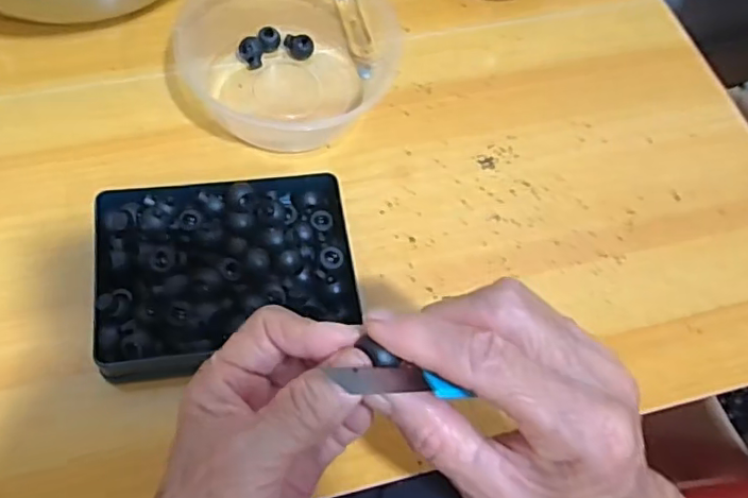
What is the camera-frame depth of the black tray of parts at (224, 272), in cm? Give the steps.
Edges: (93, 279), (356, 279)
Physical size parallel to the image plane ≈ 15.2 cm
Apparent size = 356 - 93 = 263 px
Focal length ≈ 620 px
Depth = focal length × physical size / apparent size = 620 × 15.2 / 263 = 35.8 cm
